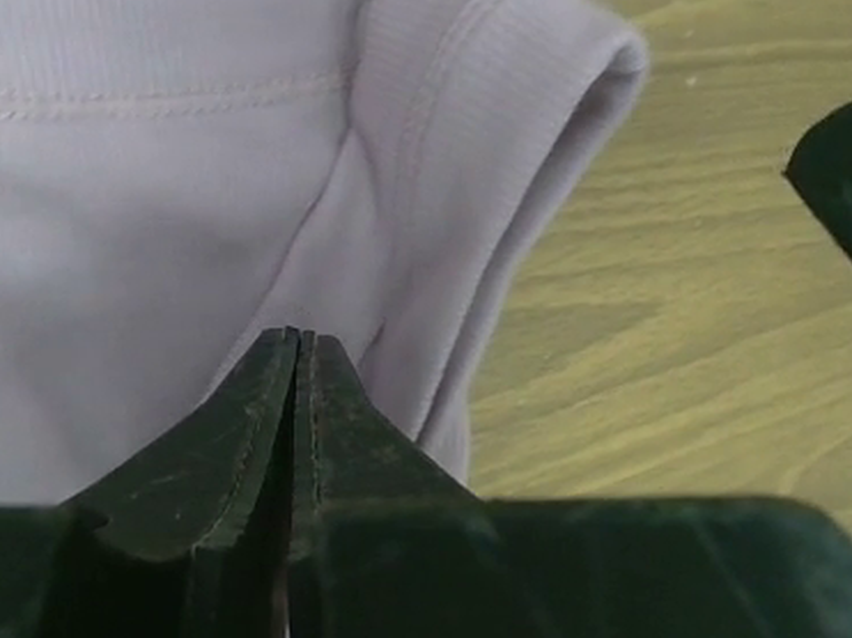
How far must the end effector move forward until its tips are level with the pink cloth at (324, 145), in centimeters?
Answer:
3.4
